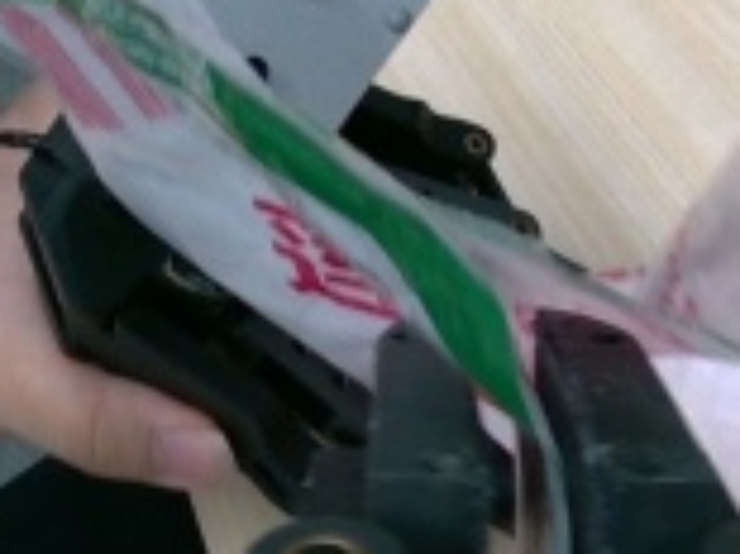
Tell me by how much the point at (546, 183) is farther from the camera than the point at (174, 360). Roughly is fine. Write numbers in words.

four inches

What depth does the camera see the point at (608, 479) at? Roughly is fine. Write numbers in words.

three inches

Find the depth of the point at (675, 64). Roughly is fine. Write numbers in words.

twelve inches

